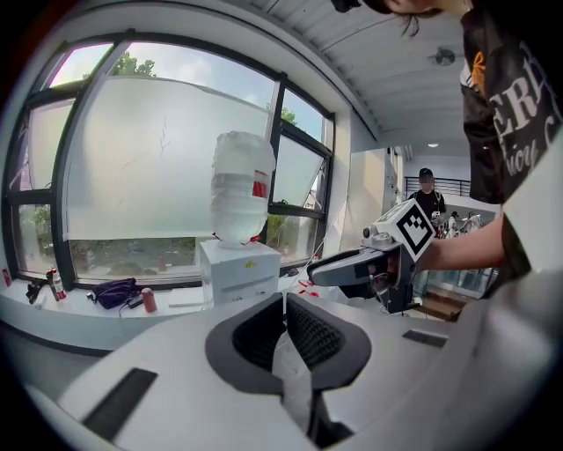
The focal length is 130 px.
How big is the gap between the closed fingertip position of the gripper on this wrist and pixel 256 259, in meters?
0.424

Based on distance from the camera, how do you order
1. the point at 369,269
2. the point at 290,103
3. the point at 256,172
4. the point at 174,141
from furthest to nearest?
the point at 290,103
the point at 174,141
the point at 256,172
the point at 369,269

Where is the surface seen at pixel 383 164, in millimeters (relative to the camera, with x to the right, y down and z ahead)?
(1088, -685, 1160)

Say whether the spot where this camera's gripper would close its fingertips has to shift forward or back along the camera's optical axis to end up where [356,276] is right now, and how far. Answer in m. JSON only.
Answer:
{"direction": "forward", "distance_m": 0.071}

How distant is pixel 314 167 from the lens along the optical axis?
1.592 metres

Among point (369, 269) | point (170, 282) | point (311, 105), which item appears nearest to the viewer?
point (369, 269)

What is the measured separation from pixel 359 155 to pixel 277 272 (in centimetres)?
164.6

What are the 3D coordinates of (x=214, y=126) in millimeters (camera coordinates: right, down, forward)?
(-559, -821, 857)

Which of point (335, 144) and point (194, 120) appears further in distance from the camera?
point (335, 144)

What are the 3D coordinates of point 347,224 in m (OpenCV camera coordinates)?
(0.790, -0.041, 1.533)

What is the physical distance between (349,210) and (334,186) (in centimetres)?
39.1

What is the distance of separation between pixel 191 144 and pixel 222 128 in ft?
0.950

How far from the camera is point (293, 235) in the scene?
5.354ft

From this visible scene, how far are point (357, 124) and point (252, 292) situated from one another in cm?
244.2

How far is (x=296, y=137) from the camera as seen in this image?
1.298m

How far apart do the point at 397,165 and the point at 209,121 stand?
23.830 feet

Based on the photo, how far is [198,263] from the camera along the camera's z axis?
0.991m

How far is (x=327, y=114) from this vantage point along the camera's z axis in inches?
62.51

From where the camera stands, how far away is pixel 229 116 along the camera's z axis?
90.6cm

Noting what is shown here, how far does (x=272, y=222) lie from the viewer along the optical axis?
54.74 inches

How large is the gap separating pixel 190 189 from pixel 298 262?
1398mm

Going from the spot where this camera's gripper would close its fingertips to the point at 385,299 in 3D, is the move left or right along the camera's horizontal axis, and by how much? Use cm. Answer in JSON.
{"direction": "right", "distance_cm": 15.7}

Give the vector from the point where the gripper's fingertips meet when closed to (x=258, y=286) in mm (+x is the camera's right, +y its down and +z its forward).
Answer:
(-117, 205, 438)

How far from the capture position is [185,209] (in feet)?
2.827

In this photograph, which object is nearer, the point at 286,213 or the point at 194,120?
the point at 194,120

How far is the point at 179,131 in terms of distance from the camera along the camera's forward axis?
0.713m

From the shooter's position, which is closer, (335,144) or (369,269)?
(369,269)
